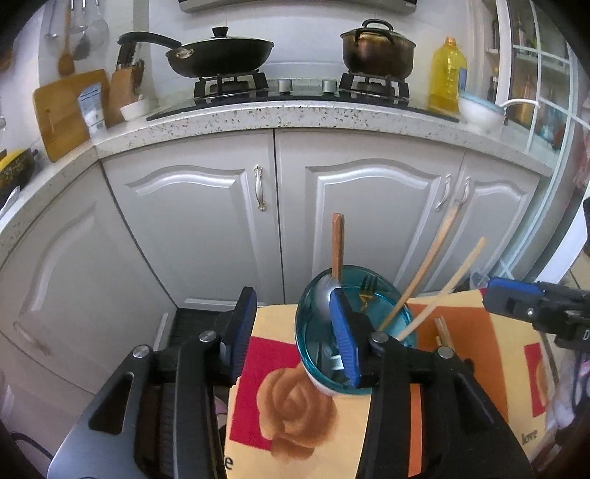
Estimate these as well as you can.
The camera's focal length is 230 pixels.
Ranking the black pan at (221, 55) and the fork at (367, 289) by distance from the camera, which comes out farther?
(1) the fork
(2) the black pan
(2) the black pan
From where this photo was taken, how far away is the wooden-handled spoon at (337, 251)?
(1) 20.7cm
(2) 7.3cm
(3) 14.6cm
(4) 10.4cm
(1) 20.7cm
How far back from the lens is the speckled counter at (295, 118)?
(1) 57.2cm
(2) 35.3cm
(2) 35.3cm
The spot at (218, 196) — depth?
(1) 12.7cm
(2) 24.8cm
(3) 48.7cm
(3) 48.7cm
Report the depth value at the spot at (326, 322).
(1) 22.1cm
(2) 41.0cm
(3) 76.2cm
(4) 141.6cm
(1) 22.1cm
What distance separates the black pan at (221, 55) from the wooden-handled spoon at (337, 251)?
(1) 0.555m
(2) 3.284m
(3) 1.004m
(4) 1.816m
(1) 0.555m
